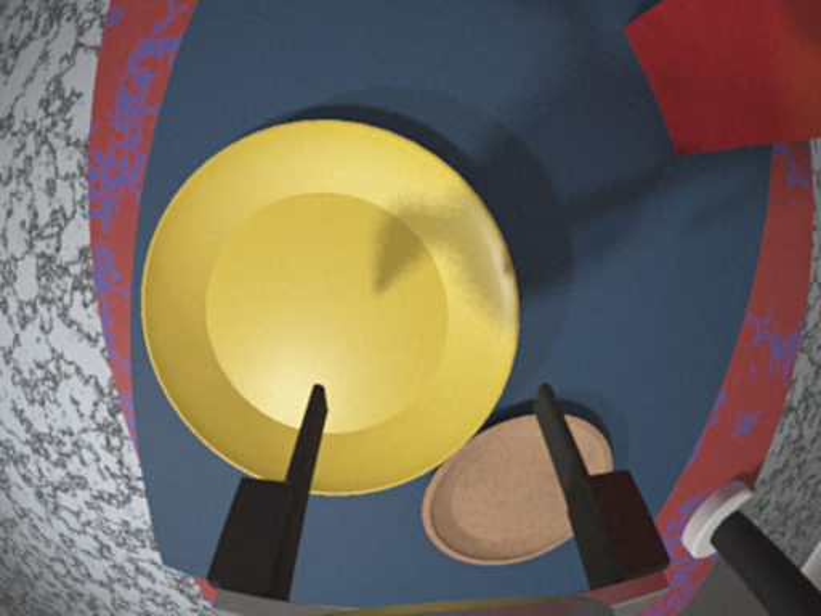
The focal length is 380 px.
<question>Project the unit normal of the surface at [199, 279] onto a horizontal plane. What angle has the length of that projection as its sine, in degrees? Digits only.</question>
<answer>24</answer>
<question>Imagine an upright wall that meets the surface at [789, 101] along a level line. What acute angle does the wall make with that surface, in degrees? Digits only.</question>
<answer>0</answer>
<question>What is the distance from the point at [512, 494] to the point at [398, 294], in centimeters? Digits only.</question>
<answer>15</answer>
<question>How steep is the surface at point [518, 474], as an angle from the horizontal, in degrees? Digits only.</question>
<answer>0</answer>
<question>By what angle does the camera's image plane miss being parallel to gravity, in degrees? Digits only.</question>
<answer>77</answer>
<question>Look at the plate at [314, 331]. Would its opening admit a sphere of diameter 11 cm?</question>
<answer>Yes.</answer>
